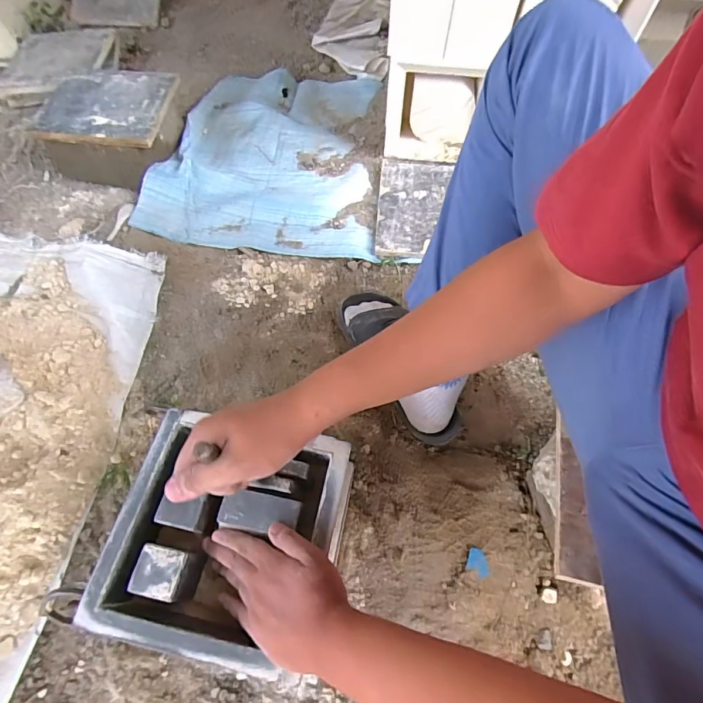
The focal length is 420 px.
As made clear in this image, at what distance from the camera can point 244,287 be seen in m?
0.790

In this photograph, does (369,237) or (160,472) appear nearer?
(160,472)

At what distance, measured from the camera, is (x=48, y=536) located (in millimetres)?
557

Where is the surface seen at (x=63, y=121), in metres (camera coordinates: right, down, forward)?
(-0.553, -0.442, 0.810)

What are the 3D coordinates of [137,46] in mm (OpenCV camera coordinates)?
(-585, -833, 1153)

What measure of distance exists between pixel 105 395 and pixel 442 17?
87.7cm

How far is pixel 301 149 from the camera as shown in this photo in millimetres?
969

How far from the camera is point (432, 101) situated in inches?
33.48

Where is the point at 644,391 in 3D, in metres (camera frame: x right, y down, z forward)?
(0.250, 0.034, 0.361)

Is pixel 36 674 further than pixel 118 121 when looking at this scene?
No

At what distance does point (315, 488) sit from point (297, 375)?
0.206 meters

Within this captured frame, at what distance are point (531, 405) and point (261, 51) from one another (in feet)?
3.773

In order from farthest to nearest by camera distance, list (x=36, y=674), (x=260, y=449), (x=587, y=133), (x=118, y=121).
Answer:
(x=118, y=121) → (x=36, y=674) → (x=587, y=133) → (x=260, y=449)

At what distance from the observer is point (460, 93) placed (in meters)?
0.844

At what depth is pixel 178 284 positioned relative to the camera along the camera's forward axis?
2.630 ft

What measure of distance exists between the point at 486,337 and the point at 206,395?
48.2 centimetres

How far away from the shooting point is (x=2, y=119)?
3.339ft

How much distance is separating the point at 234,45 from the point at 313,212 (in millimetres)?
684

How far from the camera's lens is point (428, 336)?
359mm

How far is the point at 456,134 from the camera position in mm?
925

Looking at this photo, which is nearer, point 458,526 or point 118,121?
point 458,526

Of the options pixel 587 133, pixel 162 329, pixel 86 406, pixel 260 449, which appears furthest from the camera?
pixel 162 329

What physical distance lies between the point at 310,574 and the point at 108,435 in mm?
409
